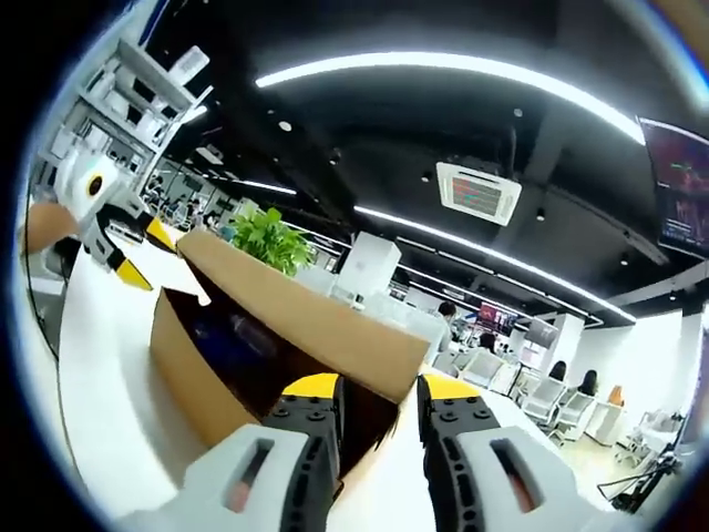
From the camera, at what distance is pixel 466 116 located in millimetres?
1753

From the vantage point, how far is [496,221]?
266.7cm

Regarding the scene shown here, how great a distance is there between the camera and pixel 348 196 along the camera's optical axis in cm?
436.0

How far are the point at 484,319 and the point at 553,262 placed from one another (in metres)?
1.654

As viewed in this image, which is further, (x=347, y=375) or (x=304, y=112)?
(x=304, y=112)

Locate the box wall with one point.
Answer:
(194,371)

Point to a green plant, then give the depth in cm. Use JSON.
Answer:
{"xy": [270, 237], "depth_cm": 77.2}

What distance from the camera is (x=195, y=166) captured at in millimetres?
4294

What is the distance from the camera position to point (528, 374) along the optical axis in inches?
105.85

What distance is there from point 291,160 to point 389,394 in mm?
4481

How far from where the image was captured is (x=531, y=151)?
1711 millimetres

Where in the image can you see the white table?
(100, 388)

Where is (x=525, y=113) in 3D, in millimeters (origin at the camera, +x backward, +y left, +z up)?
(-1370, -1343, 1373)

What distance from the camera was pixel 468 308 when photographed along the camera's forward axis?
5.108 metres

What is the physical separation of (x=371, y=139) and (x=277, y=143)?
189.3 centimetres

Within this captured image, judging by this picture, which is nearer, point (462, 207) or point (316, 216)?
point (462, 207)

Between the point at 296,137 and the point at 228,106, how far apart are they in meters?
1.432

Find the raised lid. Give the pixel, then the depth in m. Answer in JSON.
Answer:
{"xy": [299, 316], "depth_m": 0.147}

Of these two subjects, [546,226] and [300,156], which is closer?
[546,226]

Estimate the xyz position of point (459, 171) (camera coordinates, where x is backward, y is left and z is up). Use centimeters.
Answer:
(-218.9, -90.9, 103.7)

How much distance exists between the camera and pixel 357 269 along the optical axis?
5.125 meters
